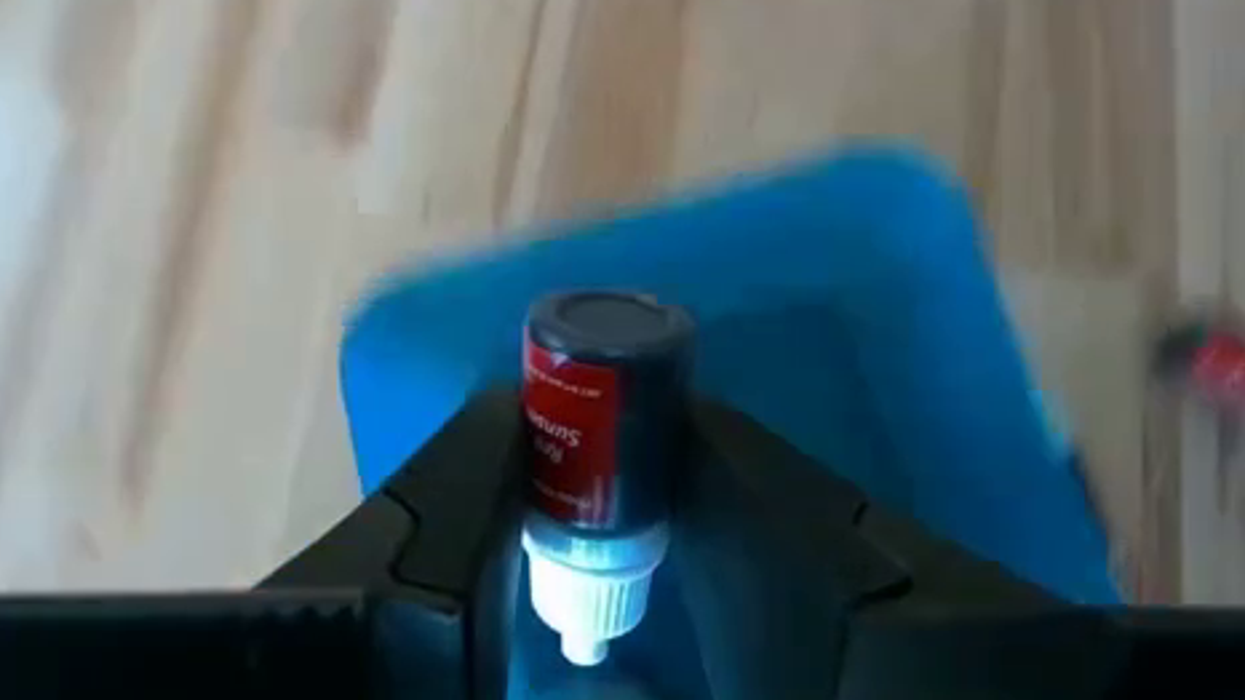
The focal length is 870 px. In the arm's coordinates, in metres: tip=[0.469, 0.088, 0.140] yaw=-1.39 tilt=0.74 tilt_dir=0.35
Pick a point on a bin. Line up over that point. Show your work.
Bin: pixel (797, 300)
Spot straight below the gripper: (614, 429)
Error right in the picture ≈ 0.041 m
Error up in the picture ≈ 0.053 m
Picture right, in the arm's axes = (cos(yaw), sin(yaw)) = (cos(-1.39), sin(-1.39)) = (0.180, -0.984)
Picture up, in the arm's axes = (-sin(yaw), cos(yaw)) = (0.984, 0.180)
Move = error right × picture right + error up × picture up = 0.041 × (0.180, -0.984) + 0.053 × (0.984, 0.180) = (0.060, -0.031) m
Target = tip + move = (0.469, 0.088) + (0.060, -0.031) = (0.529, 0.057) m
Distance to move = √(0.060² + (-0.031)²) = 0.068 m
Lined up to begin with (within 0.02 m)? 0.068 ≥ 0.02, so no
